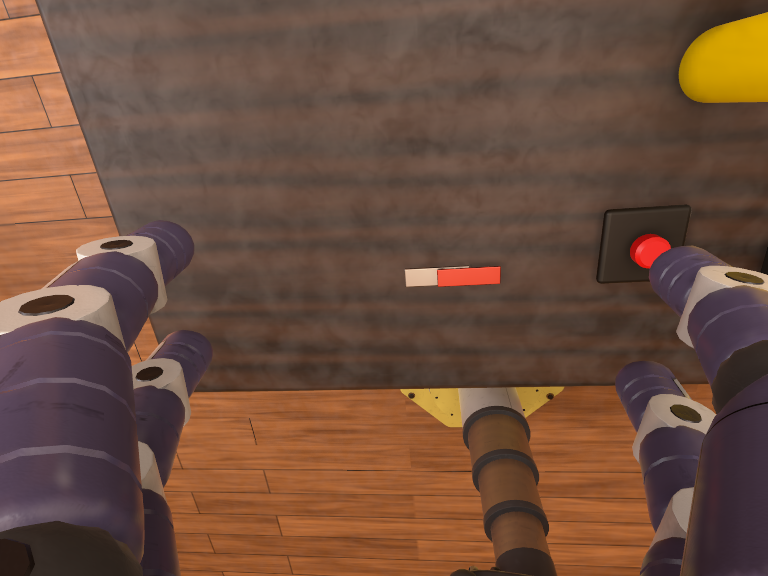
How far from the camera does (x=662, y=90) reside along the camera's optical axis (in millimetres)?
458

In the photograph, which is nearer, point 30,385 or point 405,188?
point 30,385

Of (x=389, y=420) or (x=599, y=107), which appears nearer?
(x=599, y=107)

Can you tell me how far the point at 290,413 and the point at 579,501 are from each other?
1216 mm

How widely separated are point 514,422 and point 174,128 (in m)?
0.950

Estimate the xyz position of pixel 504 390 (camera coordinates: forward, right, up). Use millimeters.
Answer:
(1121, 329, -280)

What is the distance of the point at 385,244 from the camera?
0.560 metres

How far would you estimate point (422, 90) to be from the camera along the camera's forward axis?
1.574ft

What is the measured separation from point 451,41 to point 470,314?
1.128 ft

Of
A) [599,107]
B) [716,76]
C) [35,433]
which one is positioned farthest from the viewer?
[599,107]

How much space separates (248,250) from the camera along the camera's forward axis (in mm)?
583

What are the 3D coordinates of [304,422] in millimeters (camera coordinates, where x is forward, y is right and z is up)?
(1624, -314, -532)

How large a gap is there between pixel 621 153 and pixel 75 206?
1548 mm

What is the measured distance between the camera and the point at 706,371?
119mm

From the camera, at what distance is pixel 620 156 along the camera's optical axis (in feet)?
1.604

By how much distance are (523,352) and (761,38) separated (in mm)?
418

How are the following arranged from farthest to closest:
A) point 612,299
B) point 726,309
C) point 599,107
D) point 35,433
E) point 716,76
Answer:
1. point 612,299
2. point 599,107
3. point 716,76
4. point 726,309
5. point 35,433

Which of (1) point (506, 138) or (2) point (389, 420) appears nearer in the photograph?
(1) point (506, 138)

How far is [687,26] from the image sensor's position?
43.2cm

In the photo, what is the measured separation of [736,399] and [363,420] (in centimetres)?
159.0

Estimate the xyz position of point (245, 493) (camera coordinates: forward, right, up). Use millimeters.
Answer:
(1823, -615, -913)

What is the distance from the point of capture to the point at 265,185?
54.2 cm

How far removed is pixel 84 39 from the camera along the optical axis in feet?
1.611
